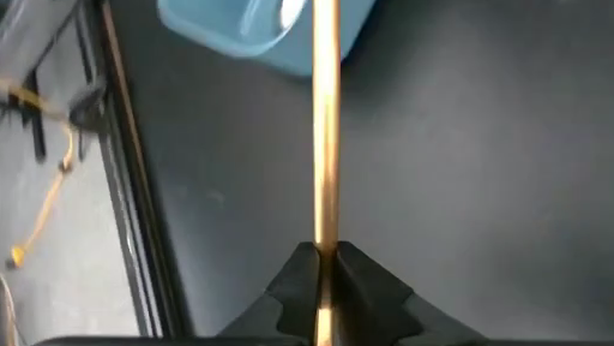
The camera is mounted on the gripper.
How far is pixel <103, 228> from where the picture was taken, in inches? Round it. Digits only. 76
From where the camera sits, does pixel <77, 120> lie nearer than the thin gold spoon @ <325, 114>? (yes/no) No
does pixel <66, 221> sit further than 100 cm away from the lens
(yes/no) Yes
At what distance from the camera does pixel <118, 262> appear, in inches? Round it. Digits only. 72
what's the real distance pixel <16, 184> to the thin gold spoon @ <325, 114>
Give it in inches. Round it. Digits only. 129
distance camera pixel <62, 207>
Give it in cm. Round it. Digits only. 221
